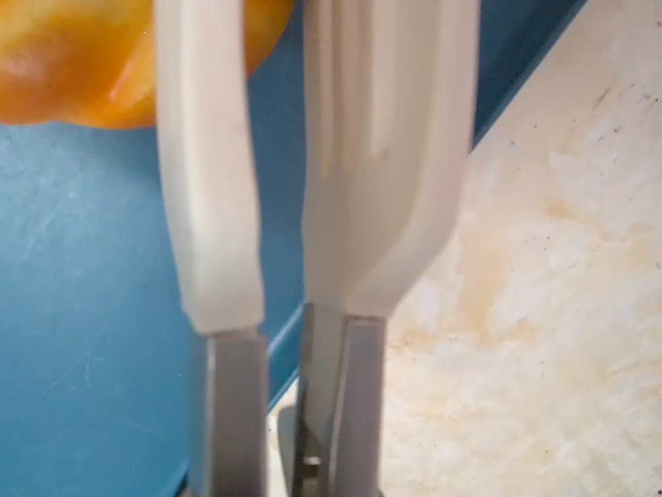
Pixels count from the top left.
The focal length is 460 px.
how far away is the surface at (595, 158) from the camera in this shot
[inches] Depth: 7.1in.
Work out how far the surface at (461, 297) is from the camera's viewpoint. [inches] It's roughly 7.7in from the lens.
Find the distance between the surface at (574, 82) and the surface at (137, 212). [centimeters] Best guess: 14.2cm.
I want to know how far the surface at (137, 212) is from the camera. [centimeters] That's 12.1cm.
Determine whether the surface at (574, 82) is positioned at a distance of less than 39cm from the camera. yes
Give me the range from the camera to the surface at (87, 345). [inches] Roughly 5.5in from the viewpoint.
